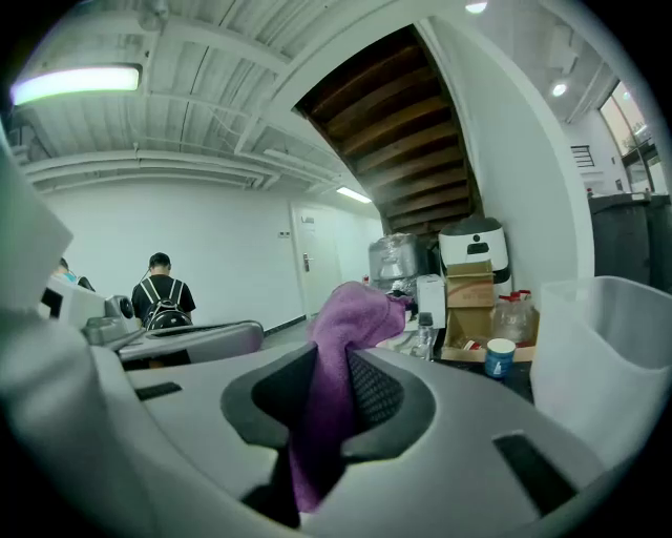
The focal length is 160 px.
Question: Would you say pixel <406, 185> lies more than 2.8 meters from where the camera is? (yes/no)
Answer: No

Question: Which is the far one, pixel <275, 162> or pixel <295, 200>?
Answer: Of pixel <275, 162> and pixel <295, 200>, the more remote from the camera is pixel <295, 200>.

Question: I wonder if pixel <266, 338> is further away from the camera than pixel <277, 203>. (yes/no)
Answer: No

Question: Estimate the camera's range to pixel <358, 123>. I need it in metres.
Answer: Looking through the camera, pixel <358, 123> is about 1.25 meters away.

